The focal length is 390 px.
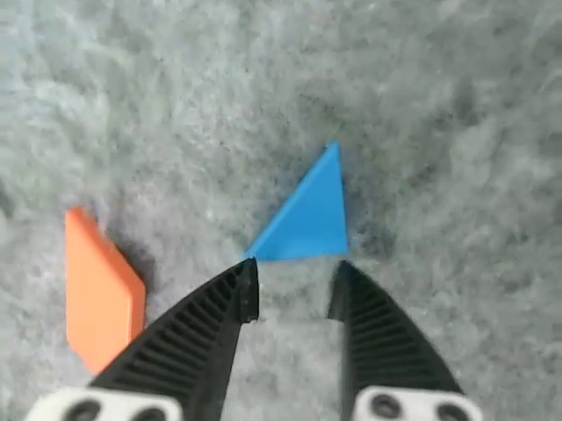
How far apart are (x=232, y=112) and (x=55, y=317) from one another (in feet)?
0.331

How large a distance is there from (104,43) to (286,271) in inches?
3.60

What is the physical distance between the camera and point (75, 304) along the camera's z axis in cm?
13.5

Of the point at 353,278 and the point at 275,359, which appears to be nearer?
the point at 353,278

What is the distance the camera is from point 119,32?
4.71 inches

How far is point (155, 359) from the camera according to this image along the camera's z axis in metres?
0.083

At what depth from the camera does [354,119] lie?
121 mm

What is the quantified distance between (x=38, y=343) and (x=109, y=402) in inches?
4.09

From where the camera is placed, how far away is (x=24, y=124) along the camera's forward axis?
129mm

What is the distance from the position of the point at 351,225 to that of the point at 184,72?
0.071 metres

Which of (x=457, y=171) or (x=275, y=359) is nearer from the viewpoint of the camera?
(x=457, y=171)

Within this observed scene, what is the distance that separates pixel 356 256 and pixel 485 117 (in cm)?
5.8

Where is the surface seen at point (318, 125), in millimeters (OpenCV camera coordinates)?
(9, -26, 122)

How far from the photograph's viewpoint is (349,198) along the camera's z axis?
0.417 ft

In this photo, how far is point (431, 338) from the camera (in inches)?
5.38

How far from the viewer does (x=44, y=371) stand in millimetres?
153

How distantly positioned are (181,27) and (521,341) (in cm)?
14.9

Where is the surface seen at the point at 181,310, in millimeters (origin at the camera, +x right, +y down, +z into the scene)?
(-27, 25, 98)

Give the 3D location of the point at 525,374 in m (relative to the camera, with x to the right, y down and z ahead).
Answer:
(0.081, 0.056, 0.137)

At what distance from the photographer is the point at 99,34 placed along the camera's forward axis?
0.120 m
